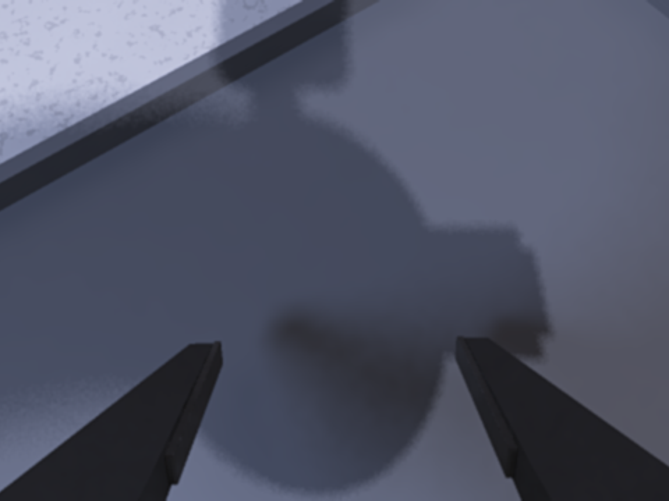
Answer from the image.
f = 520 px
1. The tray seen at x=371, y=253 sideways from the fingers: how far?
right 0.9 cm
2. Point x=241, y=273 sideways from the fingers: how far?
left 2.5 cm
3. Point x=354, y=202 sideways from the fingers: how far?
right 0.5 cm
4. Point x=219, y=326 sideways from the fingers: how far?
left 3.0 cm
